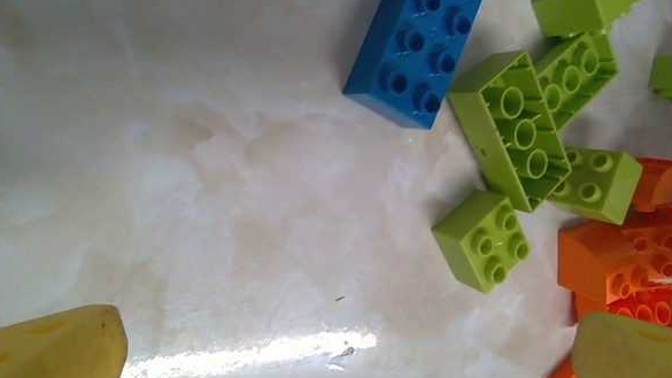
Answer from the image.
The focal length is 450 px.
[request] Reading across the image the way English is read, which one comes earlier, the square lime green brick near (597, 192) or the blue brick near (401, 77)? Return JSON.
[reply] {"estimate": "the blue brick"}
[request] If something struck the square lime green brick near (597, 192) on its left as seen in the photo, would the square lime green brick near (597, 192) move toward the middle or the edge of the frame? Return JSON.
[reply] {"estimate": "the edge"}
